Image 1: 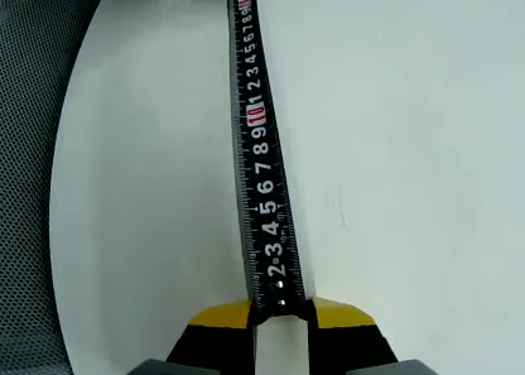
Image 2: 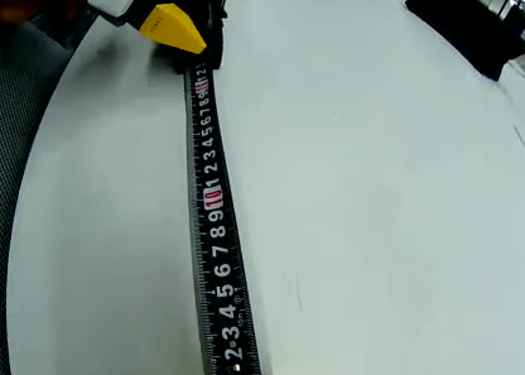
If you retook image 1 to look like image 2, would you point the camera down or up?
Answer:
Up
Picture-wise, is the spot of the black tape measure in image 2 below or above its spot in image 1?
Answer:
Below
